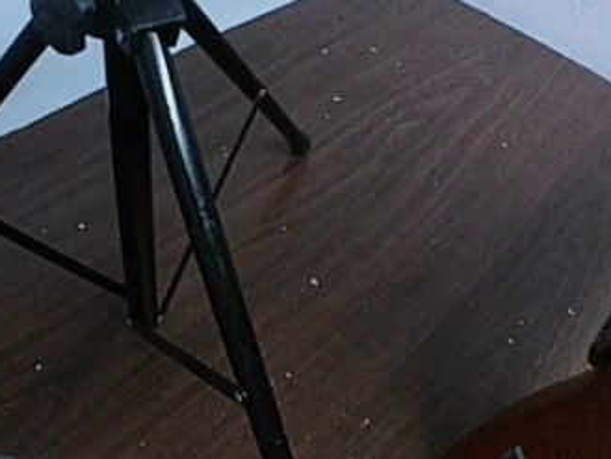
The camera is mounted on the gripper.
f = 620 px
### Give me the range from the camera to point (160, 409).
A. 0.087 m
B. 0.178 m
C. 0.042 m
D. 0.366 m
D

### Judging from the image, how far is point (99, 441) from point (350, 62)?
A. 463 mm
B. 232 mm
A

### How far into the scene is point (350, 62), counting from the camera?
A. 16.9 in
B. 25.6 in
B

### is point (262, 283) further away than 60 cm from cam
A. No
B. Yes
A

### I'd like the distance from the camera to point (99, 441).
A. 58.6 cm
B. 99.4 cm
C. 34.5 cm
C

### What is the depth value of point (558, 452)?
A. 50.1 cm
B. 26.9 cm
B

